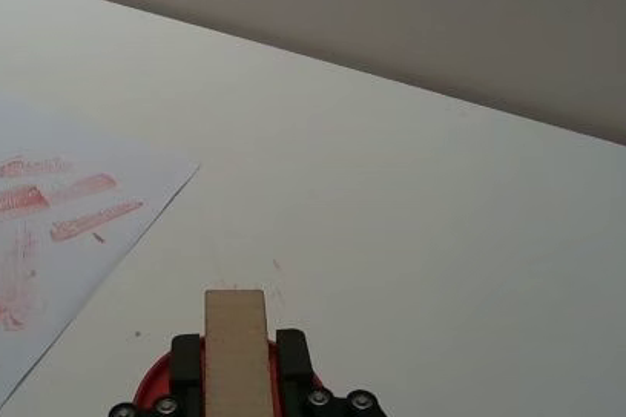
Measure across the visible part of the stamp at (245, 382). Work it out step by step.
True size ≈ 1.6 cm
Edge pixels: (204, 382), (270, 382)
Size in the image = 270 − 204 = 66 px
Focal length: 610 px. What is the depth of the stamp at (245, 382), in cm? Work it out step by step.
Depth = focal length × true size / size in the image = 610 × 1.6 / 66 = 14.8 cm
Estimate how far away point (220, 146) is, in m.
0.292
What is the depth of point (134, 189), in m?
0.266
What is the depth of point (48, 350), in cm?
20.5
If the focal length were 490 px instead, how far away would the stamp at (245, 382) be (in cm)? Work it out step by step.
Depth = focal length × true size / size in the image = 490 × 1.6 / 66 = 11.9 cm
